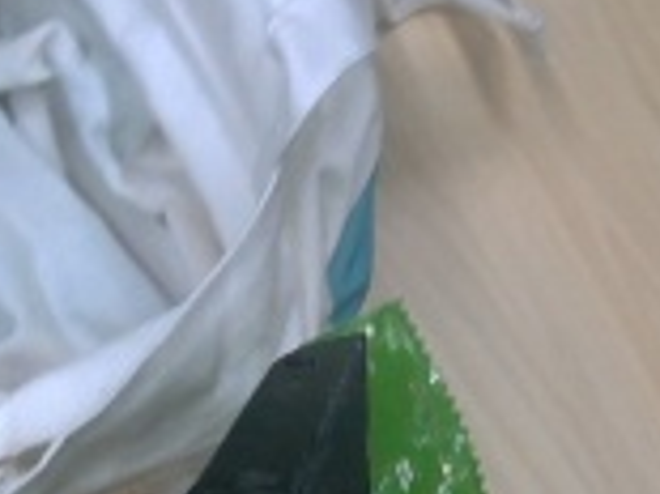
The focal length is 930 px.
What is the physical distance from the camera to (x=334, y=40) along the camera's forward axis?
0.786 ft

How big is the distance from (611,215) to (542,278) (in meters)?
0.046

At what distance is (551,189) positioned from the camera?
37.3cm

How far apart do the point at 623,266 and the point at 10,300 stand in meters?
0.221

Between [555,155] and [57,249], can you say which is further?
[555,155]

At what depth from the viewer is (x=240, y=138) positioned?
0.917 feet

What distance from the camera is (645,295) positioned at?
14.00 inches

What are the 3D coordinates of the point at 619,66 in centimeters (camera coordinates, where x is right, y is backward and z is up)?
(13.0, -40.9, 8.1)

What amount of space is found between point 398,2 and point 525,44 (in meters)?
0.060

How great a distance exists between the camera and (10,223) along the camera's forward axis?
1.013 feet

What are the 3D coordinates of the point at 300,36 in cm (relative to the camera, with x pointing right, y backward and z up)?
(-0.6, -23.5, 5.0)

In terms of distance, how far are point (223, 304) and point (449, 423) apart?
7.3 cm

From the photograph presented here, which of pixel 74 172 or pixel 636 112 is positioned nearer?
pixel 74 172

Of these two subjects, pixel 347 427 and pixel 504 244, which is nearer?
pixel 347 427

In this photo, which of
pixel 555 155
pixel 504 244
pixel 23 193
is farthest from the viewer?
pixel 555 155

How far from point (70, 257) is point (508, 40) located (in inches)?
8.17

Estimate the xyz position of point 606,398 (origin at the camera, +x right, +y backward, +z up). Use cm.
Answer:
(10.3, -33.3, -5.6)

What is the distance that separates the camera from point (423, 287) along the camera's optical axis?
0.344 meters

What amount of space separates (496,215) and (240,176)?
4.90 inches

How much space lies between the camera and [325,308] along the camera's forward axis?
0.854 ft

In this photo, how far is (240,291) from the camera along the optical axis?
223mm

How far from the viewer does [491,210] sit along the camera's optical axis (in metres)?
0.364

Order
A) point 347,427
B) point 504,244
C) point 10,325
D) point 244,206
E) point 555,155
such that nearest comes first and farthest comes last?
point 347,427 → point 244,206 → point 10,325 → point 504,244 → point 555,155
